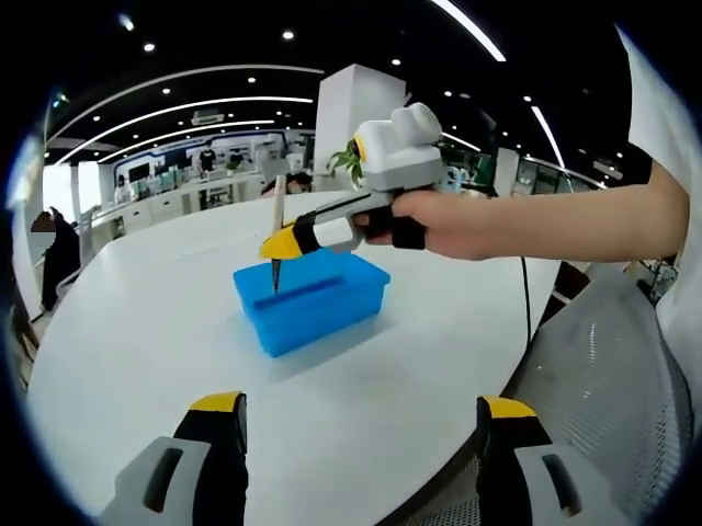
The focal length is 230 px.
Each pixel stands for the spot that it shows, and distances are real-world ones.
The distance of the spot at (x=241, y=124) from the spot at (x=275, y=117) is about 765 millimeters.
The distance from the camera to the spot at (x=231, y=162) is 3841 millimeters.
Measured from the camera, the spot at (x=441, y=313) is 316 millimeters away.
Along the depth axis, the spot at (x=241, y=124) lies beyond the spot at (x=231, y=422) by 3482 millimeters.
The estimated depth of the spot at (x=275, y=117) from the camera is 3755 millimeters.
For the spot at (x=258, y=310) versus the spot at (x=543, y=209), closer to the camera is the spot at (x=543, y=209).
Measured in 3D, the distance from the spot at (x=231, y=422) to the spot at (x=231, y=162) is 5396 millimeters.
